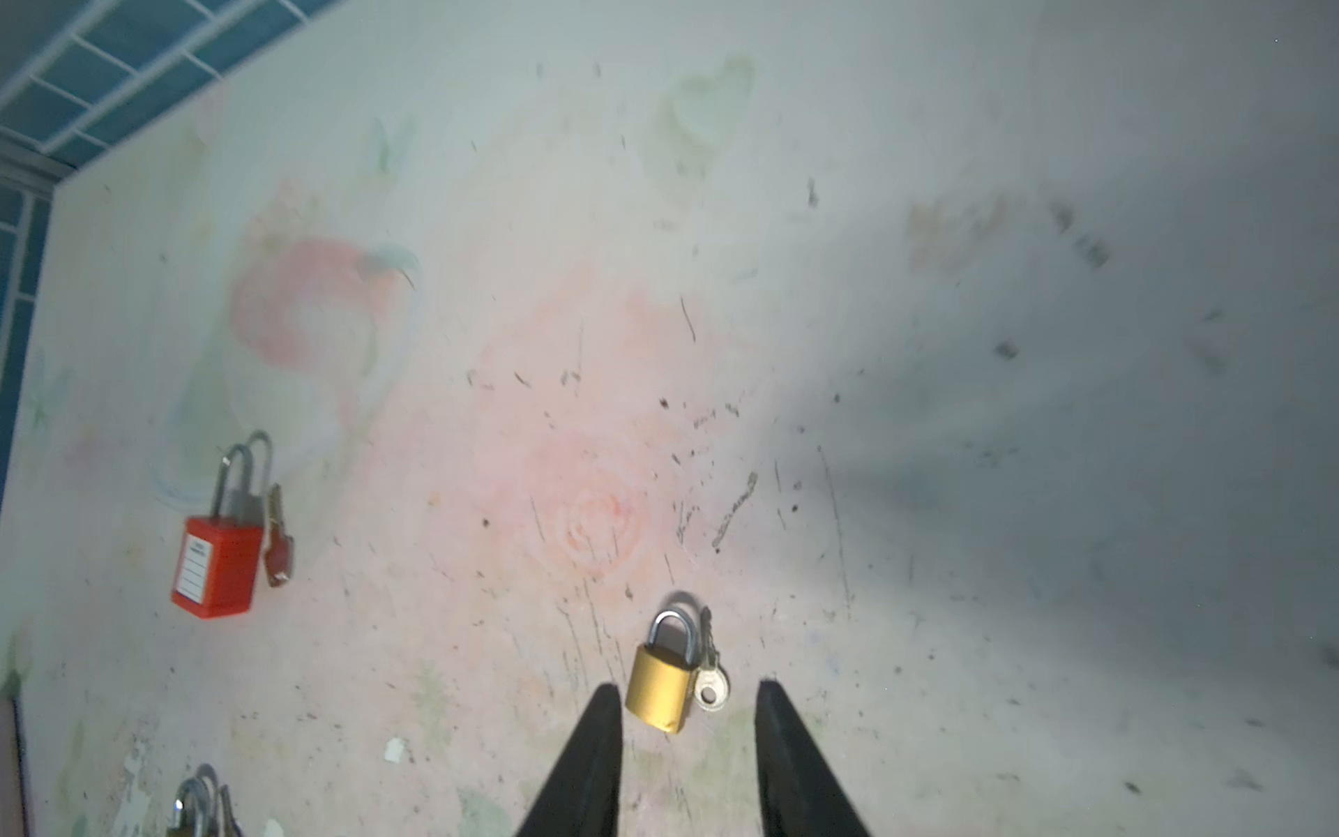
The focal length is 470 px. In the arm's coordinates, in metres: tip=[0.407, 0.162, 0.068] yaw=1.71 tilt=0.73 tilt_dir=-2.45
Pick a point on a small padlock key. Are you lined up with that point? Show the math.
Small padlock key: pixel (708, 677)
Spot straight below the gripper: (762, 631)
Gap right in the picture ≈ -0.018 m
Gap up in the picture ≈ -0.016 m
Picture right, in the arm's axes = (cos(yaw), sin(yaw)) = (cos(1.71), sin(1.71)) = (-0.139, 0.990)
Picture up, in the arm's axes = (-sin(yaw), cos(yaw)) = (-0.990, -0.139)
Move = gap right * picture right + gap up * picture up = -0.018 * (-0.139, 0.990) + (-0.016) * (-0.990, -0.139) = (0.018, -0.016) m
Target = tip + move = (0.407, 0.162) + (0.018, -0.016) = (0.425, 0.146) m
Distance to move = sqrt(0.018^2 + (-0.016)^2) = 0.024 m
Lined up (within 0.02 m)? 0.024 >= 0.02, so no
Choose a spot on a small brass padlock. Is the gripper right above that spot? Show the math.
Small brass padlock: pixel (656, 689)
Spot straight below the gripper: (762, 631)
Gap right in the picture ≈ -0.033 m
Gap up in the picture ≈ -0.018 m
Picture right, in the arm's axes = (cos(yaw), sin(yaw)) = (cos(1.71), sin(1.71)) = (-0.139, 0.990)
Picture up, in the arm's axes = (-sin(yaw), cos(yaw)) = (-0.990, -0.139)
Move = gap right * picture right + gap up * picture up = -0.033 * (-0.139, 0.990) + (-0.018) * (-0.990, -0.139) = (0.022, -0.030) m
Target = tip + move = (0.407, 0.162) + (0.022, -0.030) = (0.429, 0.132) m
Distance to move = sqrt(0.022^2 + (-0.030)^2) = 0.037 m
Lined up (within 0.02 m)? 0.037 >= 0.02, so no
